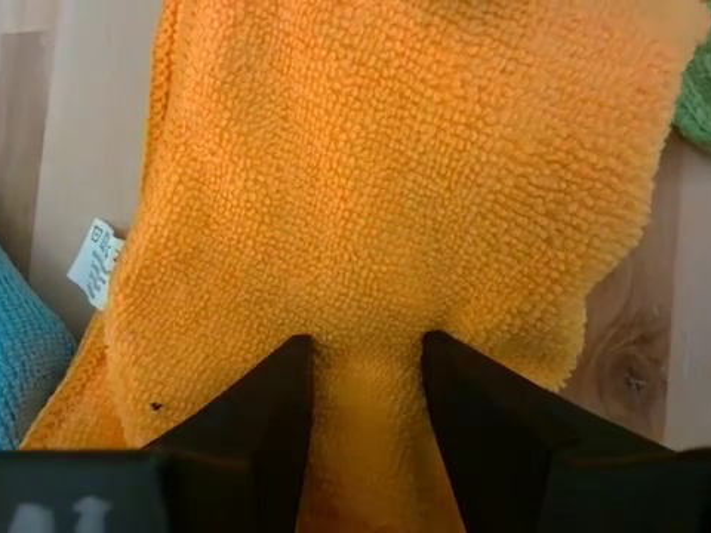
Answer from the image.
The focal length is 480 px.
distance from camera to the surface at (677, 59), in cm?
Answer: about 9.1cm
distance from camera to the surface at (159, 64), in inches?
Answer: about 4.5in
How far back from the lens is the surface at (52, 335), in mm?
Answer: about 120mm
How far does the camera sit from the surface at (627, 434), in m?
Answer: about 0.064m
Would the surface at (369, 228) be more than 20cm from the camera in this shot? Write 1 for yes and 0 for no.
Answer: 0
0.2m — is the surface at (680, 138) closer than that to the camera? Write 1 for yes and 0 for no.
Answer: 1
